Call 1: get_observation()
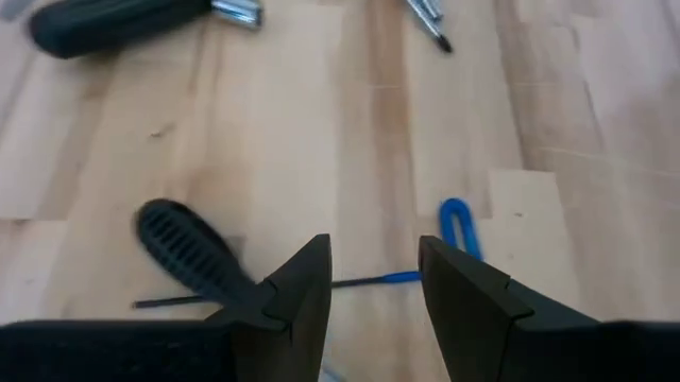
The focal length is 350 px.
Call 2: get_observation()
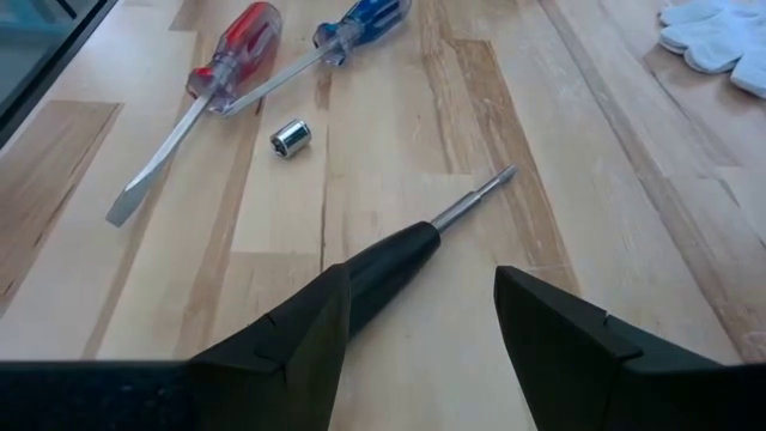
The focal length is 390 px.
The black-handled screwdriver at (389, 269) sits 6.4 centimetres from the gripper's fingertips.
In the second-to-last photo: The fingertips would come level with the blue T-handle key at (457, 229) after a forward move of 7.3 centimetres.
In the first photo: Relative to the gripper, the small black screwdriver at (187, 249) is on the left.
